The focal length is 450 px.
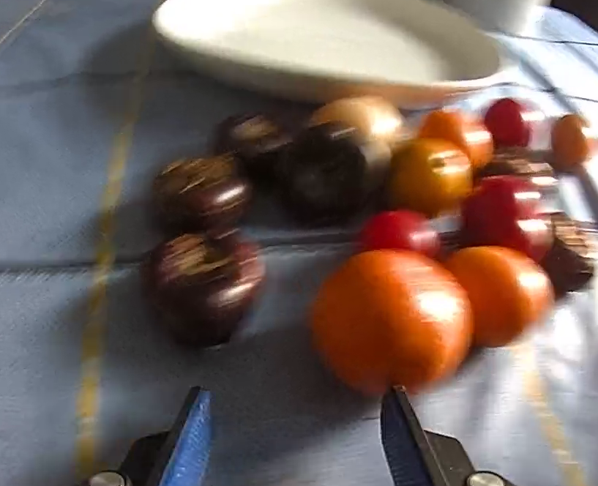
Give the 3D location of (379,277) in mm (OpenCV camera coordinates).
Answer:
(22, 9, 121)

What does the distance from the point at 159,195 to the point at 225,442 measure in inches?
3.81

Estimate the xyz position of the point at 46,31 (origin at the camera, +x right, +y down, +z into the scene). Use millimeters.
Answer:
(-236, -207, 344)

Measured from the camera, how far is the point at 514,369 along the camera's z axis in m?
0.152

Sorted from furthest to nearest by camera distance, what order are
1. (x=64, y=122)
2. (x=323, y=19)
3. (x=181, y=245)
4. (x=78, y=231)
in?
(x=323, y=19) → (x=64, y=122) → (x=78, y=231) → (x=181, y=245)

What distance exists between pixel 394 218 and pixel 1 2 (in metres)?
0.588

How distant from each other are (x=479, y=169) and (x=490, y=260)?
82mm

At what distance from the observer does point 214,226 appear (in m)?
0.171

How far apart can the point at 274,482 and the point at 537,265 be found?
143 mm

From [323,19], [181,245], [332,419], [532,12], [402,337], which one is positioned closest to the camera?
[402,337]

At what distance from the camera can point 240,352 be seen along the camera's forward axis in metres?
0.148

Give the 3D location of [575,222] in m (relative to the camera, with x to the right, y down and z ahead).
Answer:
(0.135, -0.013, 0.190)

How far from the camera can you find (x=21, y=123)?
0.771 ft

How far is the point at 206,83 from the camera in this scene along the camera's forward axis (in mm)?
275

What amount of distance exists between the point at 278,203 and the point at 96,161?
3.89 inches

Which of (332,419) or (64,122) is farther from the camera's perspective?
(64,122)

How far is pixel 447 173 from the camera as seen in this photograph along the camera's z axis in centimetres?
18.1

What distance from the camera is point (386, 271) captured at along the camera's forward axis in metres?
0.122

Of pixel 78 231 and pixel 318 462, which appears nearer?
pixel 318 462

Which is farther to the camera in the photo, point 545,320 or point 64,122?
point 64,122

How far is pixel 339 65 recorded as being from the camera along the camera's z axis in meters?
0.303

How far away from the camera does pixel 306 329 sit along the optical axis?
157 millimetres

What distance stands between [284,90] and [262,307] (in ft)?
0.419
